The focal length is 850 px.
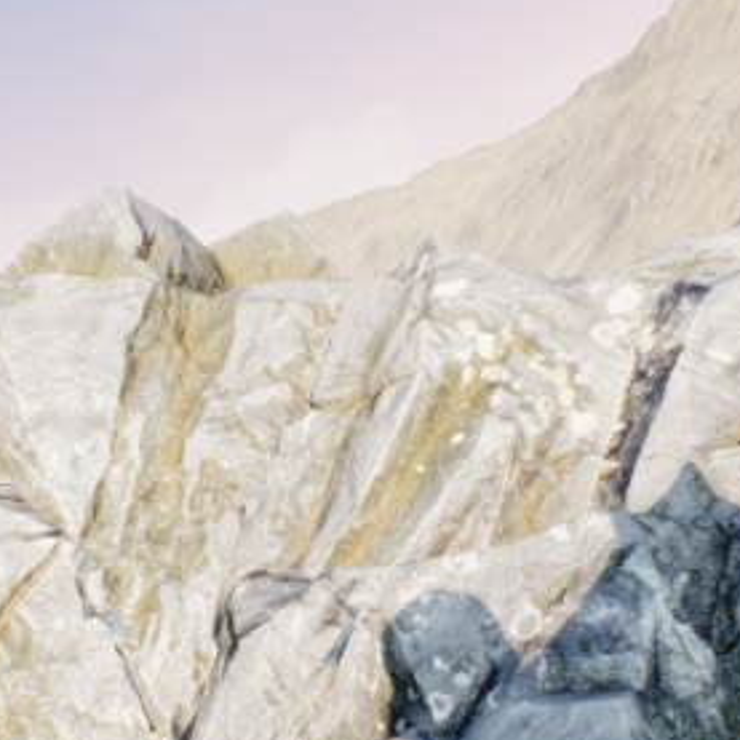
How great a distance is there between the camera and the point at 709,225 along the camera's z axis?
76893mm

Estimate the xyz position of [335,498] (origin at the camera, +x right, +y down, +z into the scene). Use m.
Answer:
(-0.75, 2.51, 16.48)

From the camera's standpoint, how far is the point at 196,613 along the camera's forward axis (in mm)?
17109

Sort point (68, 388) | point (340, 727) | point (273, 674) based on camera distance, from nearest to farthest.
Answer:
1. point (340, 727)
2. point (273, 674)
3. point (68, 388)

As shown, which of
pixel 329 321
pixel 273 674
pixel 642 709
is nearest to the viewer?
pixel 642 709

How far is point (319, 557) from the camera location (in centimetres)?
1550

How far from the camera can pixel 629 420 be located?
53.3 ft

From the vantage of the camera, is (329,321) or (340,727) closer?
(340,727)

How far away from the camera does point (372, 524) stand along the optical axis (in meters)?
15.8

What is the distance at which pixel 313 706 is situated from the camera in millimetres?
13718

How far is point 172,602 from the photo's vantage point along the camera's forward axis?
676 inches

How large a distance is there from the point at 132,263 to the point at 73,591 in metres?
9.18

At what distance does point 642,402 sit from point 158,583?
10222 millimetres

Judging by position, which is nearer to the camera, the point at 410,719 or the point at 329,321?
the point at 410,719

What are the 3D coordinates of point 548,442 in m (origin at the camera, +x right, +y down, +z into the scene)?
(3.09, 1.33, 15.73)

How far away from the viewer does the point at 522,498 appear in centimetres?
1570

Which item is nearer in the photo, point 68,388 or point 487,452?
point 487,452

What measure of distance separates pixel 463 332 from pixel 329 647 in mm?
6588

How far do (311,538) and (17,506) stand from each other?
263 inches

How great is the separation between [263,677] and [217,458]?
6.06 meters

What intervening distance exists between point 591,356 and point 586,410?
1069 mm

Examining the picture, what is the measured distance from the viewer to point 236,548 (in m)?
17.9

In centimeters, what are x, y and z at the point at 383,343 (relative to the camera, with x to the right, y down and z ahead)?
(18, -53, 1835)
